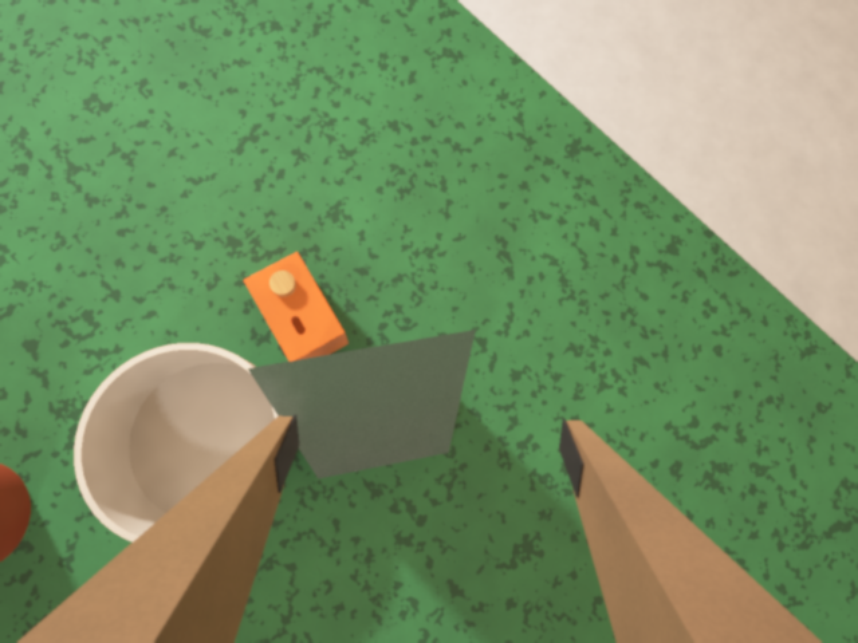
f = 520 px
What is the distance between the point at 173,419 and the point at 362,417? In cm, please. about 16.2 cm
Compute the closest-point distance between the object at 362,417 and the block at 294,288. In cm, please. about 1.9 cm
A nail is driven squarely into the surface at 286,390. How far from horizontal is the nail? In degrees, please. about 19°
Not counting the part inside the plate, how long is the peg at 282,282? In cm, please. about 0.7 cm
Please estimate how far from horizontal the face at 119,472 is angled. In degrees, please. about 88°
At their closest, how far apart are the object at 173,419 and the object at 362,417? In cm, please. about 0.9 cm
